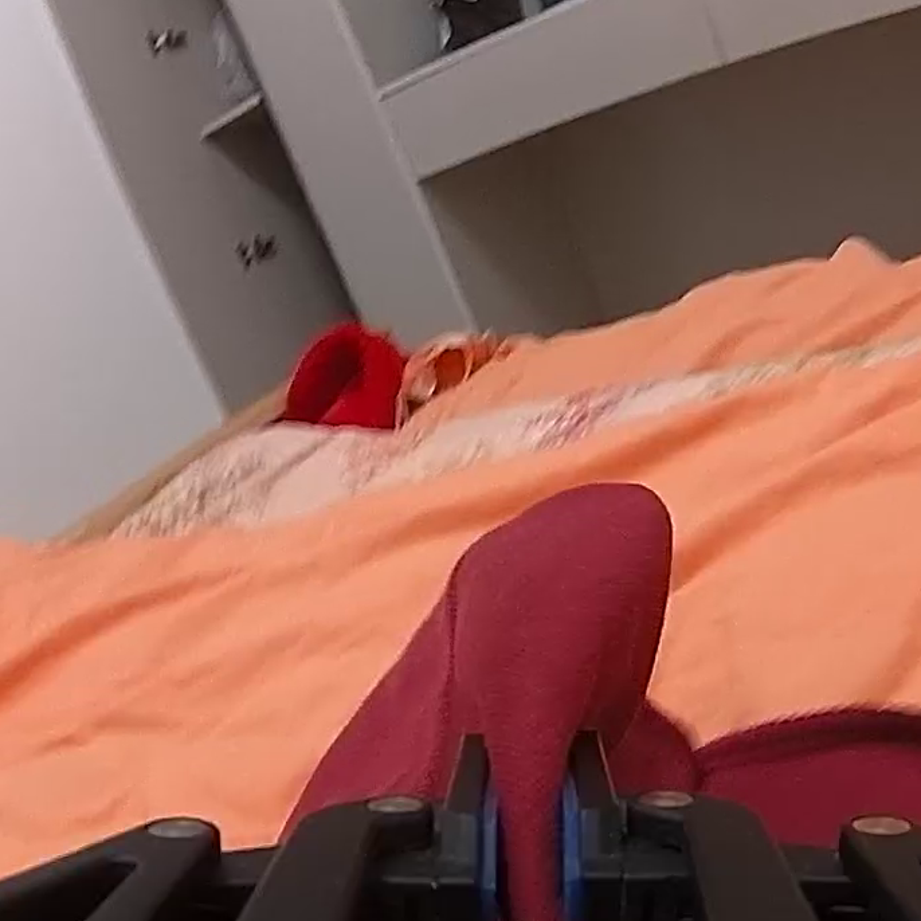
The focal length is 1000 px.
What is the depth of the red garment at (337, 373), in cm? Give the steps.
Actual size ~ 16.3 cm
Edges: (295, 368), (401, 381)
Size in the image = sqrt((401 - 295)**2 + (381 - 368)**2) = 107 px
Depth = focal length * actual size / size in the image = 1000 * 16.3 / 107 = 152.3 cm
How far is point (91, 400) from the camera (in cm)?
199.0
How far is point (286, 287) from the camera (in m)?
2.420
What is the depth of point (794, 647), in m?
0.361
